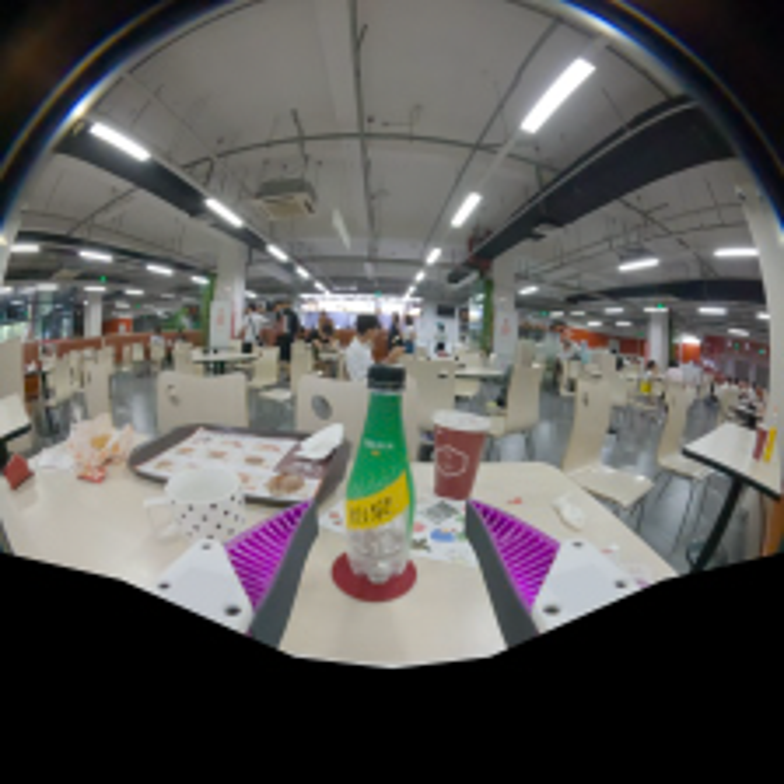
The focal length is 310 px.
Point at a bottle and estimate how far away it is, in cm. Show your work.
Pixel: (379, 495)
Opposite edges: (351, 474), (407, 474)
Size in the image = 407 − 351 = 56 px
Actual size ≈ 4.0 cm
Depth = focal length × actual size / size in the image = 310 × 4.0 / 56 = 22.1 cm
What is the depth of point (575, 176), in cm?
247.5
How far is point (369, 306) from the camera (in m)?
7.632
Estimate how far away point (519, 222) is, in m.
4.109
